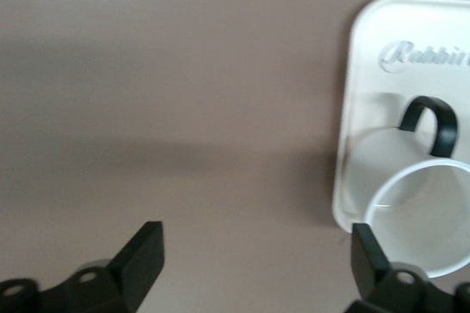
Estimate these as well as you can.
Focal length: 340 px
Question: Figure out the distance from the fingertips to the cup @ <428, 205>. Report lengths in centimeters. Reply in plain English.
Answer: From the fingertips, the distance to the cup @ <428, 205> comes to 20.7 cm.

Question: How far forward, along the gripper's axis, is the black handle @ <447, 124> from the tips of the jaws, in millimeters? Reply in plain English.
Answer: The along-axis distance from the fingertips to the black handle @ <447, 124> works out to 71 mm.

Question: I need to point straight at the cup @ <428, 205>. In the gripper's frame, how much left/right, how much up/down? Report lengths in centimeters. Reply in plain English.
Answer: The in-plane displacement from the gripper axis to the cup @ <428, 205> amounts to 14.8 cm to the right and 3.3 cm down.

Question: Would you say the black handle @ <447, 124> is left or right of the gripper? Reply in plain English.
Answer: The side of the gripper that the black handle @ <447, 124> is on is the right.

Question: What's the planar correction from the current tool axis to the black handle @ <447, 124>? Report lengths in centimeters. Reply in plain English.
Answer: Aligning the claw with the black handle @ <447, 124> in the gripper's frame takes 12.7 cm to the right and 5.0 cm up.

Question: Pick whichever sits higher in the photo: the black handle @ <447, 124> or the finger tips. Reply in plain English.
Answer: In the photo, the black handle @ <447, 124> appears higher than the finger tips.

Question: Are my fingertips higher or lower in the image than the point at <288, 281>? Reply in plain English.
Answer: The fingertips are higher in the image.

